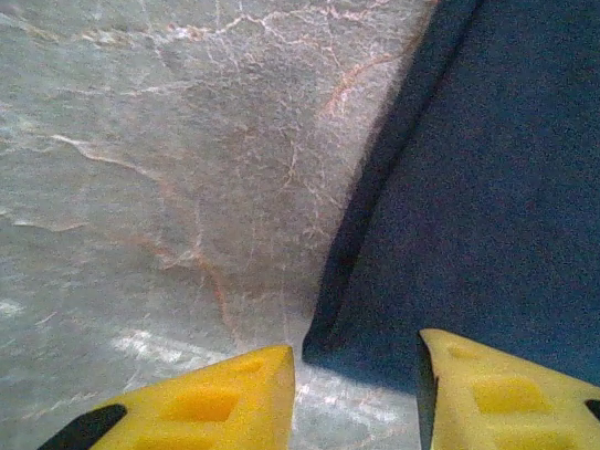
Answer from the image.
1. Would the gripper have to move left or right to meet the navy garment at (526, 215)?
Right
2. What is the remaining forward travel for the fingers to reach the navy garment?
Roughly 39mm
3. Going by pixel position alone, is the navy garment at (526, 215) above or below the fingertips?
Above
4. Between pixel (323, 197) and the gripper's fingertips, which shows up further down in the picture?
The gripper's fingertips
